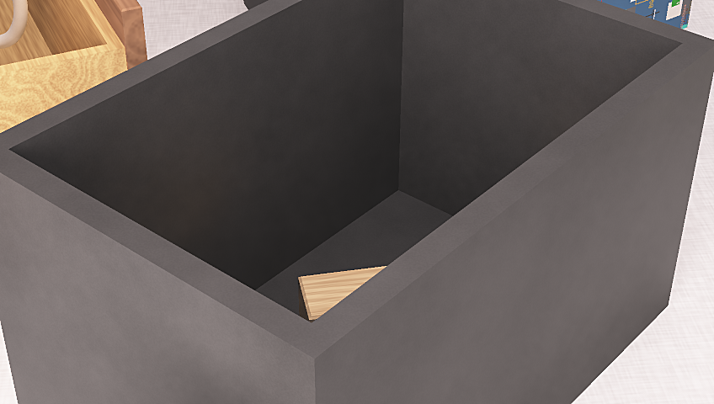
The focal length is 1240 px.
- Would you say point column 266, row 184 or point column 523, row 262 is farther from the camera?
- point column 266, row 184
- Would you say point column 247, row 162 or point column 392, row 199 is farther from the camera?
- point column 392, row 199
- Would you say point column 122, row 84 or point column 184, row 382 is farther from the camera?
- point column 122, row 84
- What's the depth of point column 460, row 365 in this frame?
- 52.1 centimetres
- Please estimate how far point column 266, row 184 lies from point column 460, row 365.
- 20.5 centimetres
